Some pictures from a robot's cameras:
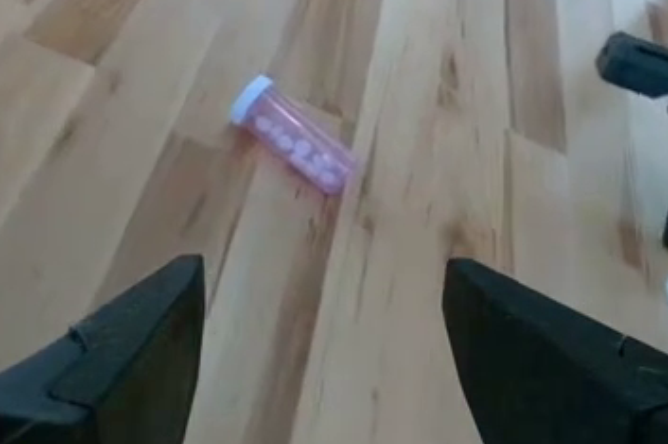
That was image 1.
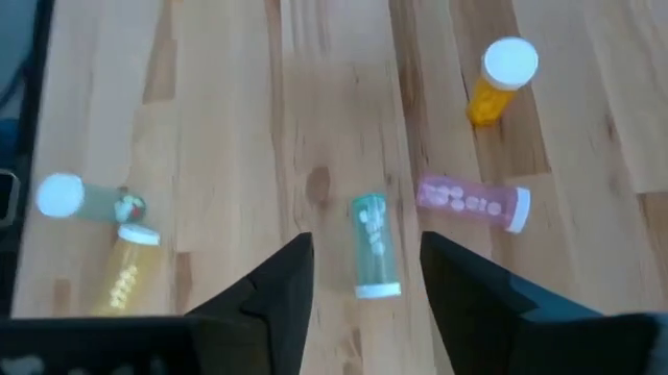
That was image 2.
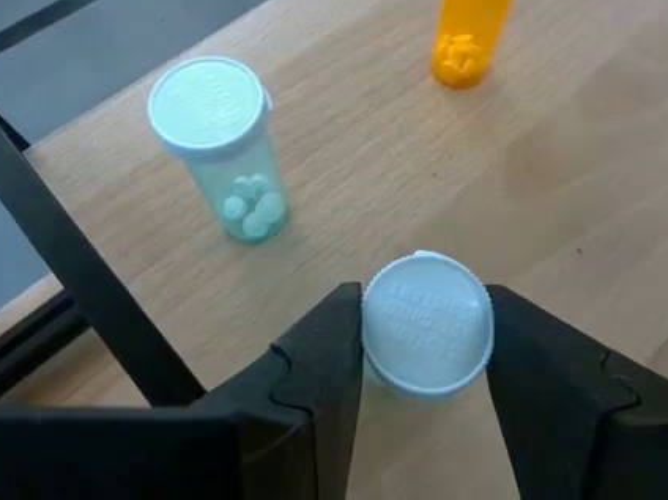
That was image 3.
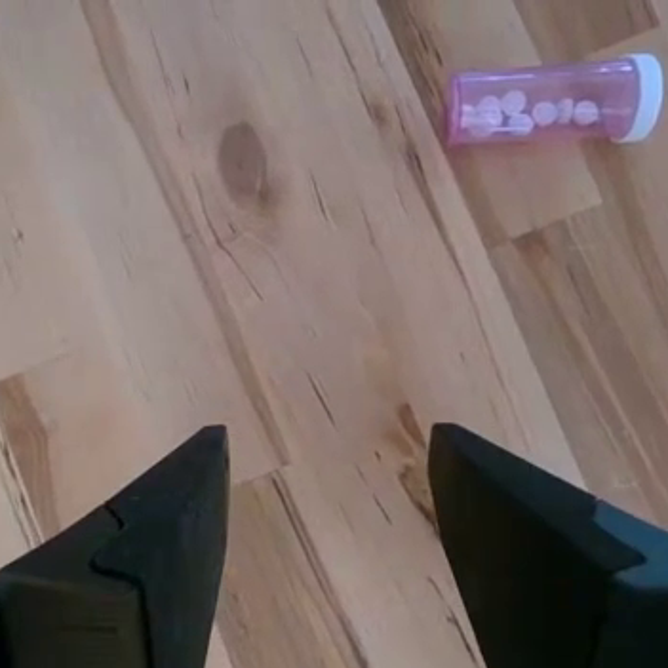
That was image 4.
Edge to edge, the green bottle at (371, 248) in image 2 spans 2.5 cm.
